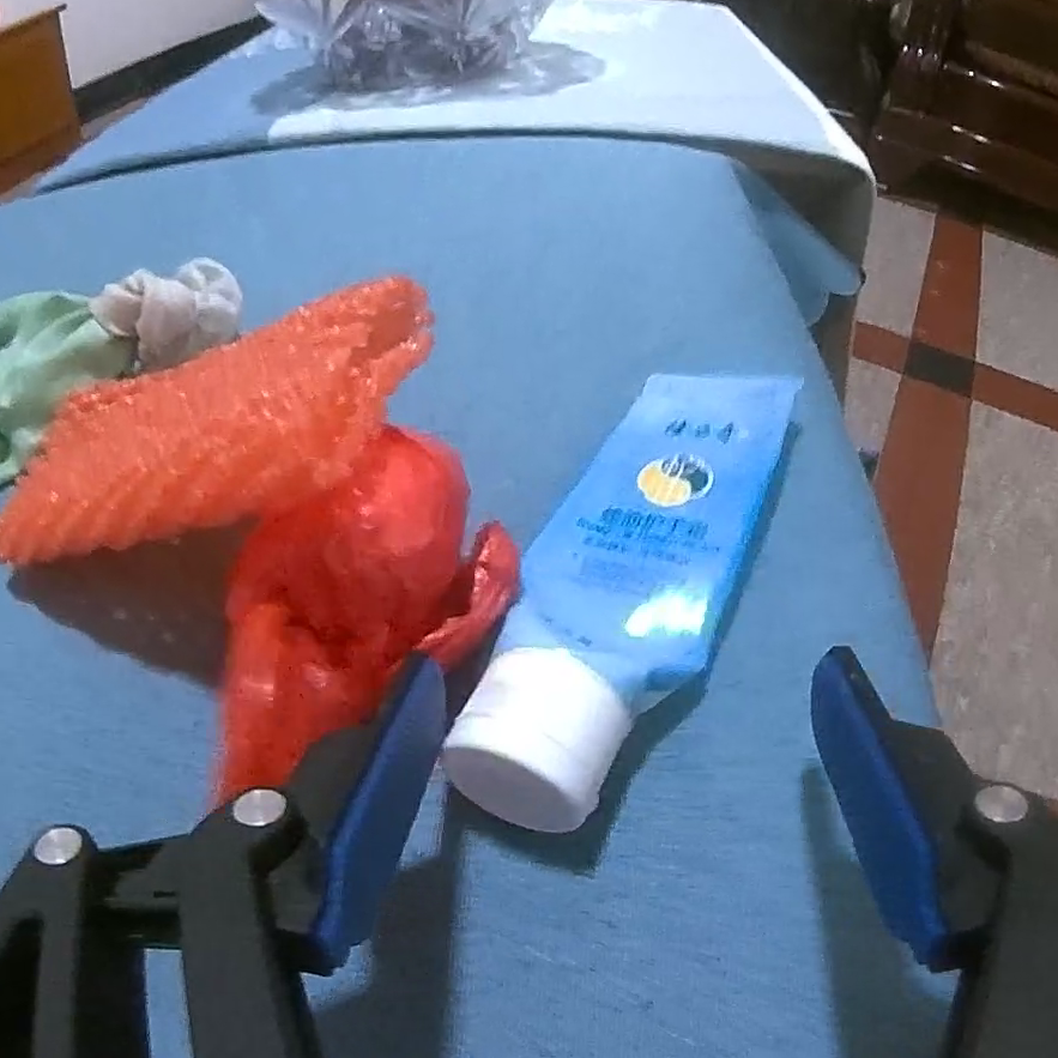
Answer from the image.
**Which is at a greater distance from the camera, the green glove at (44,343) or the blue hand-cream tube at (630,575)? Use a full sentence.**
Of the green glove at (44,343) and the blue hand-cream tube at (630,575), the one farther from the camera is the green glove.

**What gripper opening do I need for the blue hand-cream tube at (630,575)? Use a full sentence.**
To grasp the blue hand-cream tube at (630,575), the gripper must open about 4.4 cm.

